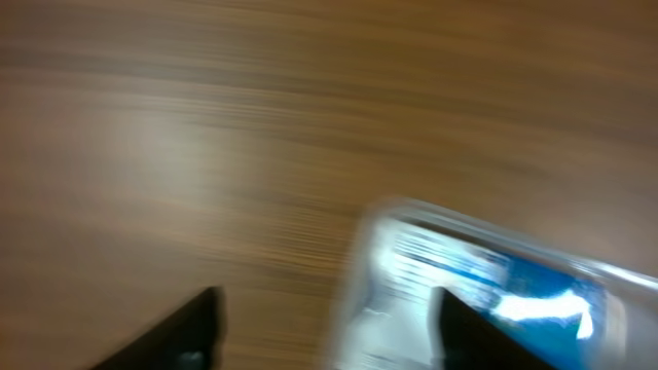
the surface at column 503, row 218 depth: 0.27 meters
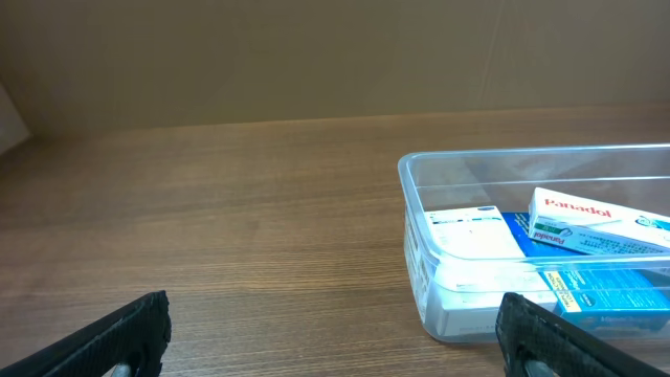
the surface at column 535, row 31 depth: 0.54 meters
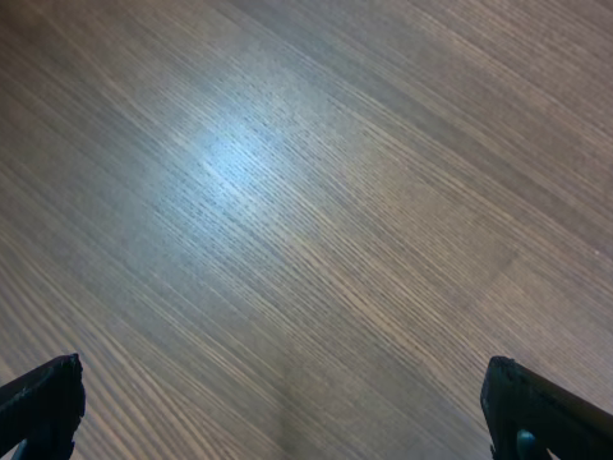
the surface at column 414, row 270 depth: 0.28 meters
